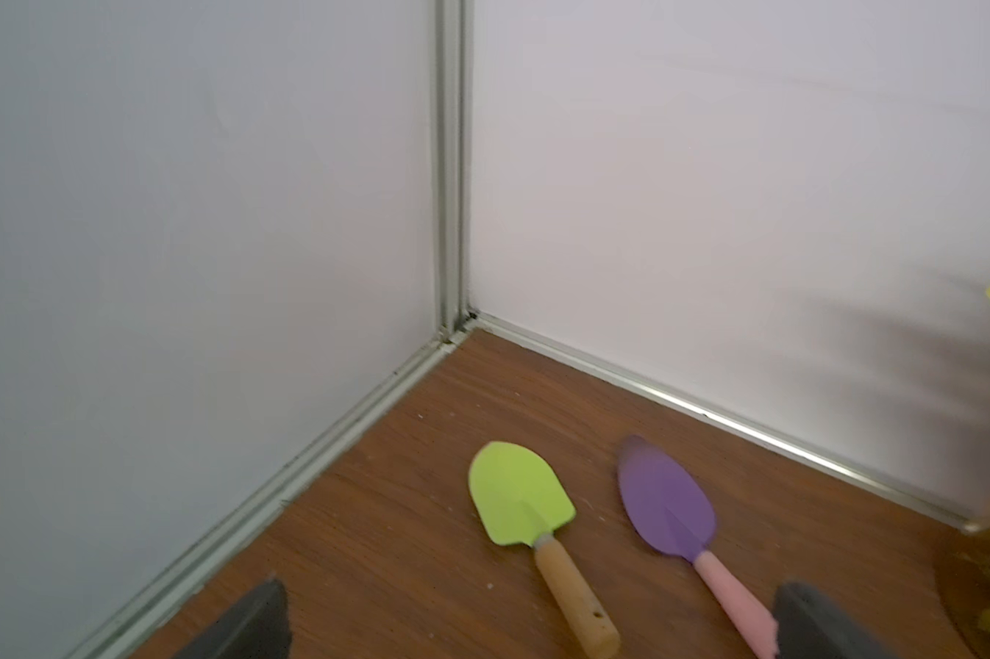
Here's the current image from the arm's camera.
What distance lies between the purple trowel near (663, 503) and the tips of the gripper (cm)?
approximately 34.0 cm
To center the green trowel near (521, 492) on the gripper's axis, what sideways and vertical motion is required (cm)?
left by 0.2 cm, then down by 21.5 cm
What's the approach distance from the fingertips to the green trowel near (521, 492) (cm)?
approximately 23.4 cm
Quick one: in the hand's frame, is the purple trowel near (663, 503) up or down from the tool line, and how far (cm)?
down by 22.3 cm
